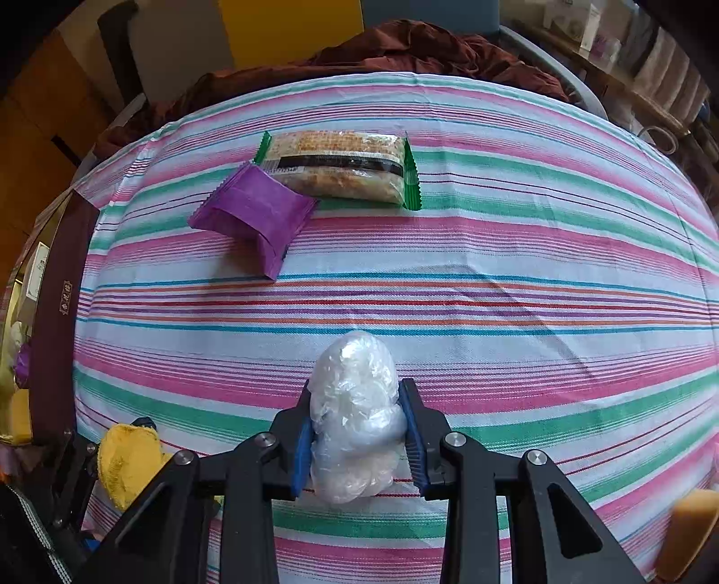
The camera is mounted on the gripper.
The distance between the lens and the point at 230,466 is 2.5 in.
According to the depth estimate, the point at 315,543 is 3.9 in from the camera.
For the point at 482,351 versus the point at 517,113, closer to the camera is the point at 482,351.
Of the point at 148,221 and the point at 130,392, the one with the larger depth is the point at 148,221.
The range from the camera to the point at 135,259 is 6.6 in.
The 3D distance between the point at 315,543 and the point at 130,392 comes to 5.8 in.
